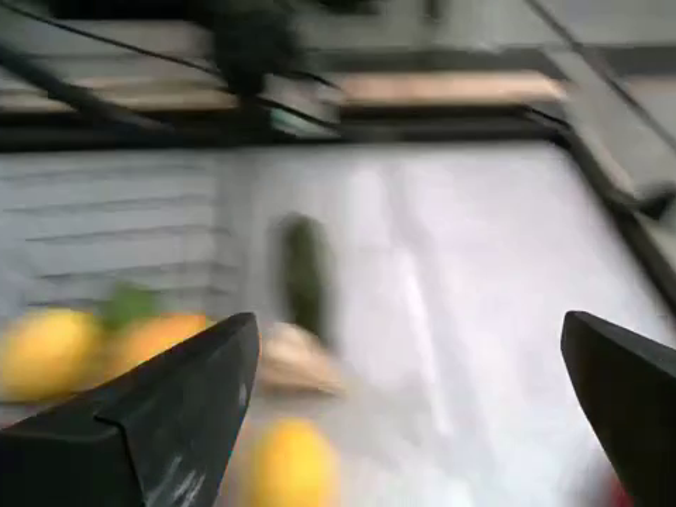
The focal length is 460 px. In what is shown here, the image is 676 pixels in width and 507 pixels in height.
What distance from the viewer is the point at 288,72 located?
0.473 meters

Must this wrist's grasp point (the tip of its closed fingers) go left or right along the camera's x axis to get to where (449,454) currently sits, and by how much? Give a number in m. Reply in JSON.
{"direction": "right", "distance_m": 0.055}

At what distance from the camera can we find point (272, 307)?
1.244 ft

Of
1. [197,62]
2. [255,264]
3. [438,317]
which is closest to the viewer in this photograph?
[438,317]

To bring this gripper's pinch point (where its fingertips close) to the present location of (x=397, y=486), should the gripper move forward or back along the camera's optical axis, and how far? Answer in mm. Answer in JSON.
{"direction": "forward", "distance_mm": 171}

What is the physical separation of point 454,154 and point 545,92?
0.182 meters

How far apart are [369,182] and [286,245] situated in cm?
14.3

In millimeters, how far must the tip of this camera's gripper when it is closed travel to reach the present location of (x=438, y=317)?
268

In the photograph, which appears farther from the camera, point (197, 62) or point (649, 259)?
point (197, 62)

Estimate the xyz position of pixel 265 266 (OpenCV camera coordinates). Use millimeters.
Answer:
(-63, 12, 411)

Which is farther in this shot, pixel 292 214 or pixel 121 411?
pixel 292 214

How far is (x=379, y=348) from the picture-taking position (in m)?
0.347

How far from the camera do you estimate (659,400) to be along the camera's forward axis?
0.072 metres

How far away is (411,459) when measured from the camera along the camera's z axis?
11.38 inches

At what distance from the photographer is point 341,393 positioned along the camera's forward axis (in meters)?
0.323

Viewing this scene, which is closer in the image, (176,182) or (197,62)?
(176,182)

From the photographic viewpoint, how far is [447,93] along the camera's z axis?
589mm

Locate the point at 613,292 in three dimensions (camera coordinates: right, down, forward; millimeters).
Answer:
(236, 33, 373)

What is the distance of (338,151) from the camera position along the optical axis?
531 millimetres

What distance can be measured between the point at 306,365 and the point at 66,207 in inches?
12.57

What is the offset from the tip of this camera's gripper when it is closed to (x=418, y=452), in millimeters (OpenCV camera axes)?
(35, 111, 184)

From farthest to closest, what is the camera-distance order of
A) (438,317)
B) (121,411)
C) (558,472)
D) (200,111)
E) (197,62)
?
(197,62)
(200,111)
(438,317)
(558,472)
(121,411)

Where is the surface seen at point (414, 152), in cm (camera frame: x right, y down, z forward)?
(9.0, -11.6, 52.4)

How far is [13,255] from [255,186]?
8.86 inches

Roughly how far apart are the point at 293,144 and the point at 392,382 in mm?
318

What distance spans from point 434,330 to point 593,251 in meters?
0.179

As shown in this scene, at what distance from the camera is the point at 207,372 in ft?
0.269
